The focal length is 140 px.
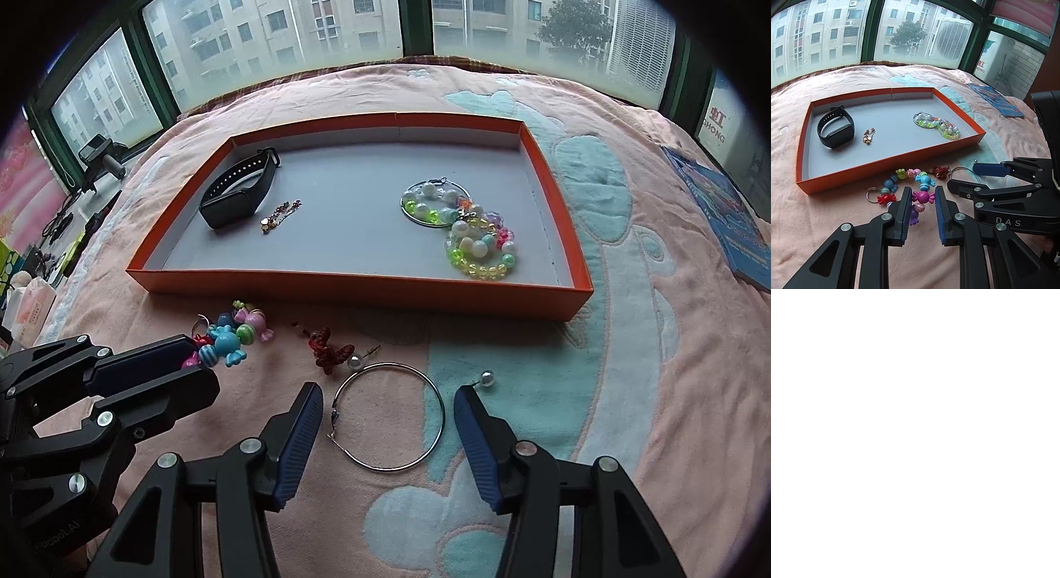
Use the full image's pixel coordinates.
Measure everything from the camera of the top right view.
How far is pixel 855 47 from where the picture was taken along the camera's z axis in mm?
426

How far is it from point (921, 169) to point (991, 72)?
3.645 feet

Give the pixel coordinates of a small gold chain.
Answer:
(868,136)

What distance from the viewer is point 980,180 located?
0.605 ft

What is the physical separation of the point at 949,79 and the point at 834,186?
1.889ft

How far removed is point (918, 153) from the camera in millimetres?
167

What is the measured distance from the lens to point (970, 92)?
0.469 m

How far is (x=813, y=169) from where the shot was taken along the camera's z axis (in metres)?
0.146

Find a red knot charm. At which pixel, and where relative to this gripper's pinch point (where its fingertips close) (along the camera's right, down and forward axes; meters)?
(940, 172), offset (0.024, -0.009, 0.044)

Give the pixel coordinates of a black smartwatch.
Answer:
(835, 128)

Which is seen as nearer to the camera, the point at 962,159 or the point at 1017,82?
the point at 962,159

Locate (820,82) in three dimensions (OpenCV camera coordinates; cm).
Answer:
(-32.3, -21.6, 34.2)

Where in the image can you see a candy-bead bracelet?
(924, 197)

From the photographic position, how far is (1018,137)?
30.8cm

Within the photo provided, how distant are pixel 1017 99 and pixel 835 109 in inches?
27.20

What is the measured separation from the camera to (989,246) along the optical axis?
2.11 inches

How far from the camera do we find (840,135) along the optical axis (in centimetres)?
17.6

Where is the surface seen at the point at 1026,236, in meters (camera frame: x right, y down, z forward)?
(0.163, 0.133, 0.115)

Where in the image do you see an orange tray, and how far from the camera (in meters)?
(888, 163), 0.153 meters

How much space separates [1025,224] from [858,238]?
4.40 inches

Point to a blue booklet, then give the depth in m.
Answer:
[997,100], 0.477 m

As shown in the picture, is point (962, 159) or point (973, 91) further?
point (973, 91)

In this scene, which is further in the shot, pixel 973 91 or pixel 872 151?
pixel 973 91
